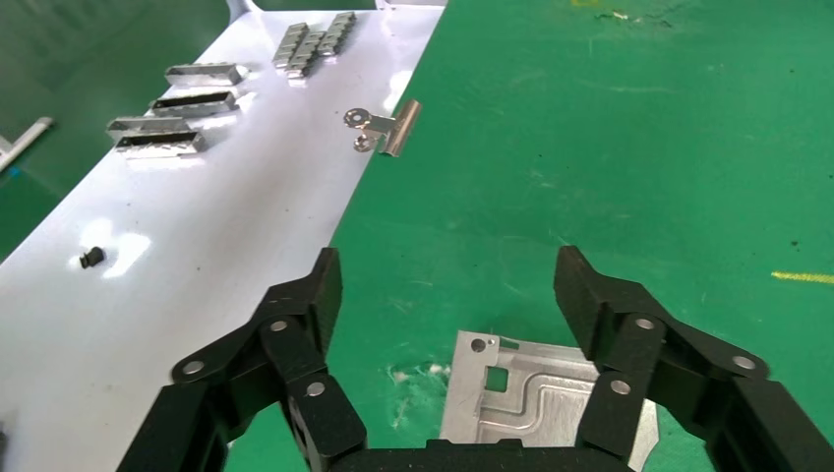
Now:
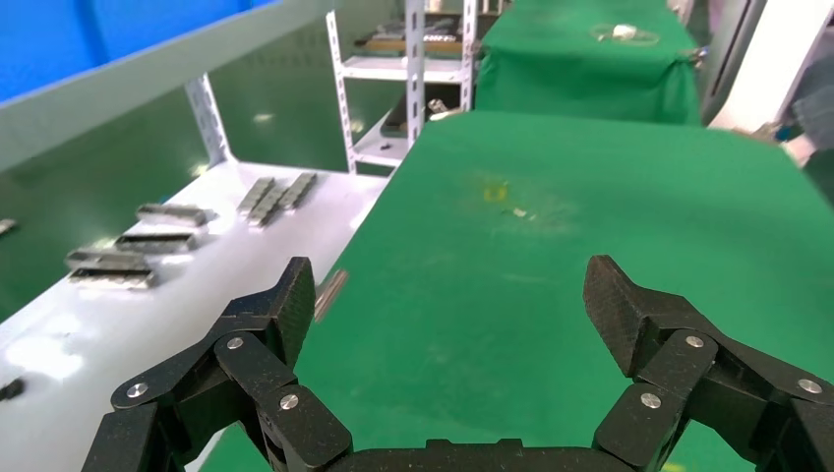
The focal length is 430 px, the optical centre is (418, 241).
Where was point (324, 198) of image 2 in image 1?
[367, 39]
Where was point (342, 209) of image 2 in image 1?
[391, 49]
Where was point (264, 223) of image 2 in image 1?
[305, 74]
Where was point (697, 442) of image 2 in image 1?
out of view
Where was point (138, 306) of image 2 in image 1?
[191, 171]
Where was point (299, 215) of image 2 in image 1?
[342, 62]
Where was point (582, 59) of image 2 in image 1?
out of view
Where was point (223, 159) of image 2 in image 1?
[246, 10]
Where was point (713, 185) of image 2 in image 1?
out of view
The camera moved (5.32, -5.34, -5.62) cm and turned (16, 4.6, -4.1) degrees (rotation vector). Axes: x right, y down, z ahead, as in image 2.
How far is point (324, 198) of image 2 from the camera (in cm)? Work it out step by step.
Match in image 1: (367, 39)
Lens distortion: small
Corrected for the turn = (367, 39) rotated by (-16, -4.6, 4.1) degrees = (347, 166)
Shift in y = 166 - 198 = -32 px
Pixels from centre = 166 - 241 = -75 px
Depth = (focal length · move down - pixels from centre · move ahead) / shift = (430 · (-5.34) - (-75) · (-5.62)) / (-32) = (-2296.2 - 421.5) / (-32) = -2717.7 / (-32) = 84.9 cm
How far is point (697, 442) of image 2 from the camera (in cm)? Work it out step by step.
Match in image 1: out of view, so can't triangulate
Depth ≈ 33.4 cm
